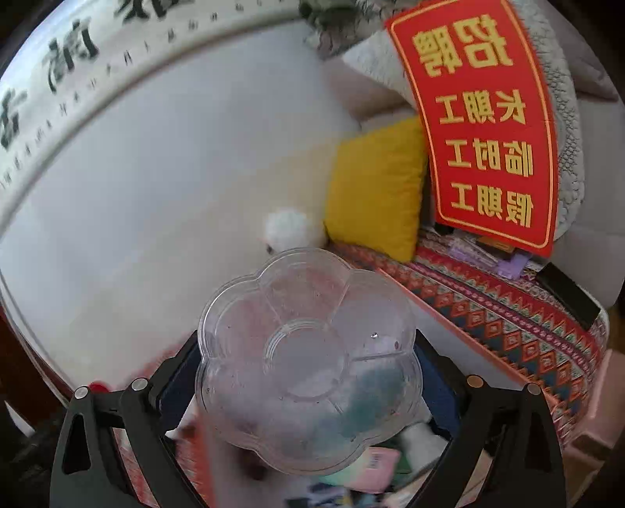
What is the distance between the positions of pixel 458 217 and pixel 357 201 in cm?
27.6

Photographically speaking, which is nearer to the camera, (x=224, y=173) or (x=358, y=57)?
(x=358, y=57)

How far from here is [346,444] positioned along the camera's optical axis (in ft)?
0.23

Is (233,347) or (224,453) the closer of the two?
(233,347)

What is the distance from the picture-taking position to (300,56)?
0.65m

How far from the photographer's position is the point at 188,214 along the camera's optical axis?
26.73 inches

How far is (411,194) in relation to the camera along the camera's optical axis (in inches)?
21.22

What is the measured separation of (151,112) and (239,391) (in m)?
0.85

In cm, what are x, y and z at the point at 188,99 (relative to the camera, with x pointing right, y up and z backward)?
(-38.7, 52.1, -58.1)

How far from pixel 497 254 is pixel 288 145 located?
2.172 ft

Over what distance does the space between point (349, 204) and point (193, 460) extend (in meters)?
0.72

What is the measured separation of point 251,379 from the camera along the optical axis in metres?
0.07

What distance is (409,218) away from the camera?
544mm

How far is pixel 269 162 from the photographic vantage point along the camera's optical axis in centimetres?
72.8

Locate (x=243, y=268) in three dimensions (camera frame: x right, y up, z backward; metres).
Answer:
(-0.220, -0.003, -0.781)

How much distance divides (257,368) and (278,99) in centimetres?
83.8

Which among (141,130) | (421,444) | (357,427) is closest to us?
(357,427)

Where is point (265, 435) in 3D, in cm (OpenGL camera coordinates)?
(-1.6, -5.5, -6.8)

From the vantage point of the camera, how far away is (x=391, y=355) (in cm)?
8.1

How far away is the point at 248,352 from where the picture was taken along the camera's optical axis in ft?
0.25

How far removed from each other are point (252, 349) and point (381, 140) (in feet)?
2.15

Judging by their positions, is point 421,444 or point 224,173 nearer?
point 421,444

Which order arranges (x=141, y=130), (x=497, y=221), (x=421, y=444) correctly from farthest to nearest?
1. (x=141, y=130)
2. (x=497, y=221)
3. (x=421, y=444)
